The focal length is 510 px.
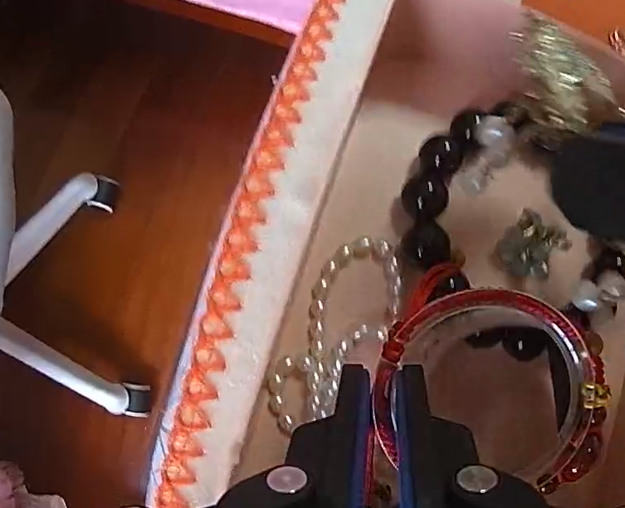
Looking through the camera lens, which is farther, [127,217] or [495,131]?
[127,217]

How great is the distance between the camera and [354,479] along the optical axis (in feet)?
0.267

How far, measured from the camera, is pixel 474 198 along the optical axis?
0.605ft

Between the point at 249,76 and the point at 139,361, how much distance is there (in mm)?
593

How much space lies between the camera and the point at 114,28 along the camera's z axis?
100.3cm

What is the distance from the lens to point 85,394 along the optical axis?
80.0 cm

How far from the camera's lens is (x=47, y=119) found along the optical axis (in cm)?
95.8

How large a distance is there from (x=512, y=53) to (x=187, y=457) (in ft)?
0.612

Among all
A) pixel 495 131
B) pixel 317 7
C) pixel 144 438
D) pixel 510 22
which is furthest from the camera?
pixel 144 438

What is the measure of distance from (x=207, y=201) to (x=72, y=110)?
1.221 ft

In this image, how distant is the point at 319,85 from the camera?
7.63 inches

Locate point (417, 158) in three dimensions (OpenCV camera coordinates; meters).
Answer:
(0.039, -0.036, 0.188)

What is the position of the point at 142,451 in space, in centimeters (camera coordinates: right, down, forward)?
(-31.8, 35.5, 84.8)

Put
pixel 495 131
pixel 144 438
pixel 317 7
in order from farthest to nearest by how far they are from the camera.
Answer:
pixel 144 438, pixel 317 7, pixel 495 131

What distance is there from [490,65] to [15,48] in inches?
46.75

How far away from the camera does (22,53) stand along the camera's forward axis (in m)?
0.981

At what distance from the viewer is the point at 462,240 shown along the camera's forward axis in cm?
18.1

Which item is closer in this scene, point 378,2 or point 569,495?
point 569,495

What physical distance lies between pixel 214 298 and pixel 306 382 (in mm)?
43

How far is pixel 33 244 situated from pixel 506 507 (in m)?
0.913

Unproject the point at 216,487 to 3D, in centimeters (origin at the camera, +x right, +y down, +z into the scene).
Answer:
(-3.5, 8.0, 16.3)

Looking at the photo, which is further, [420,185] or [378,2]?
[378,2]

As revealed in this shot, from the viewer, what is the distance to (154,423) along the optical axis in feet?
2.819
